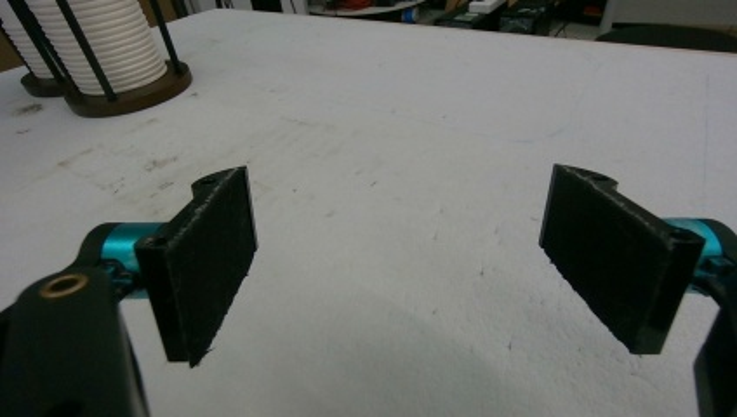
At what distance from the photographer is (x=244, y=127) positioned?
278 mm

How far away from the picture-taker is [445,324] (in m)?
0.141

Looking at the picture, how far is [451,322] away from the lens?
14.2 cm

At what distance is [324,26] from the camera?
1.546 feet

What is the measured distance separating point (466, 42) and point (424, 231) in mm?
277

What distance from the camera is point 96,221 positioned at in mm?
209

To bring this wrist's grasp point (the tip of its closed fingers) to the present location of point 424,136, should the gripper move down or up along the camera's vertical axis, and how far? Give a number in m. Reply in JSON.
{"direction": "up", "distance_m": 0.056}

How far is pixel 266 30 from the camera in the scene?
48.0 centimetres

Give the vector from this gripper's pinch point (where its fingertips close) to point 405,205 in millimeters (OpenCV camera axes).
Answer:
(11, -10, 82)

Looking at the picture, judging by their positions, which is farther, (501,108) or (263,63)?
(263,63)

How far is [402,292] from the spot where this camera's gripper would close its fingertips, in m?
0.049

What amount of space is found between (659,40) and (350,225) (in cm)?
106.6

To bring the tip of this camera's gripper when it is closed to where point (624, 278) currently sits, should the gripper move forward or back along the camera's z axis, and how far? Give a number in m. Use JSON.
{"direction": "back", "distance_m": 0.034}

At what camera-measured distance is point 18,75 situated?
42.6 cm

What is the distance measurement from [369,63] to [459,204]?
219 mm

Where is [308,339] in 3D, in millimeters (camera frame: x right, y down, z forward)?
(-22, 49, 142)

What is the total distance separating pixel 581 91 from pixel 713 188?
0.119 metres

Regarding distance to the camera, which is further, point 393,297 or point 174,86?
point 174,86

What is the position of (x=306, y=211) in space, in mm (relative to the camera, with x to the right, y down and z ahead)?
(-32, 1, 199)

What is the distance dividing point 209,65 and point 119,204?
233 millimetres

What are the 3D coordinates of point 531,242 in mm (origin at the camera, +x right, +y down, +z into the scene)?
(73, 15, 168)

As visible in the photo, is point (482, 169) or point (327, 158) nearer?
point (482, 169)

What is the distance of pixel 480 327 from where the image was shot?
0.455 feet

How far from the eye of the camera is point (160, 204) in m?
0.215

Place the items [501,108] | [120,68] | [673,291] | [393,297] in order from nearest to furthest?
1. [673,291]
2. [393,297]
3. [501,108]
4. [120,68]

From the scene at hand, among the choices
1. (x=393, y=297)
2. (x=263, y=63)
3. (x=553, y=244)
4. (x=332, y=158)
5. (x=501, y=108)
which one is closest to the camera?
(x=553, y=244)

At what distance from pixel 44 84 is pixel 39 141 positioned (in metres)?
0.125
